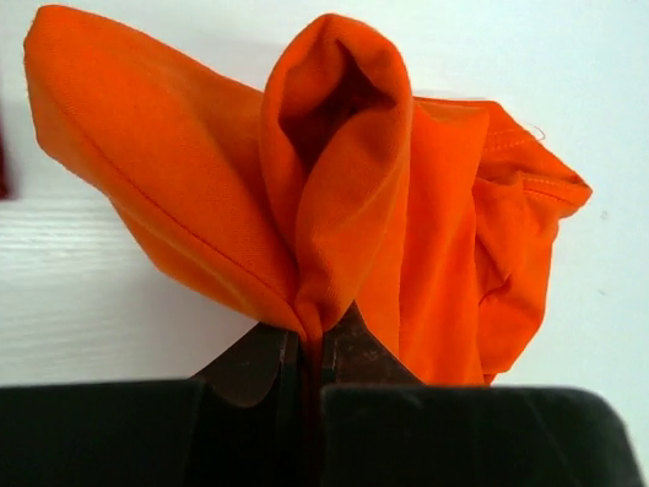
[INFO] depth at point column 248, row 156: 0.122 m
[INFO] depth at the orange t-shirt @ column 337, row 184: 0.108 m
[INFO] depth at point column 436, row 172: 0.217 m
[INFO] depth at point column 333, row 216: 0.105 m
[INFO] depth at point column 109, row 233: 0.213 m
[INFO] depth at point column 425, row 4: 0.254 m
